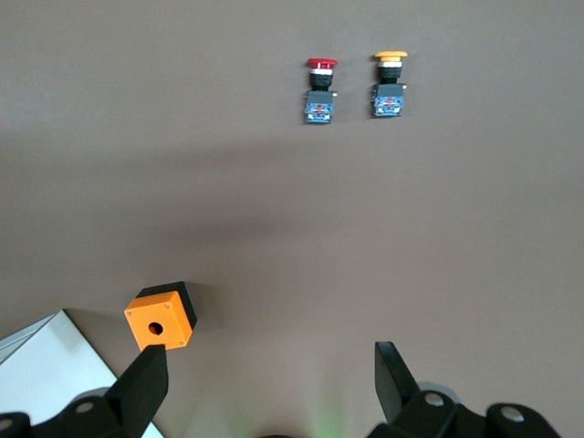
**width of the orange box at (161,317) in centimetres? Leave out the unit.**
9.4

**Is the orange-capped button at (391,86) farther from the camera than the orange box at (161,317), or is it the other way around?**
orange box

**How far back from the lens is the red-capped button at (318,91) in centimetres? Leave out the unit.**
44.1

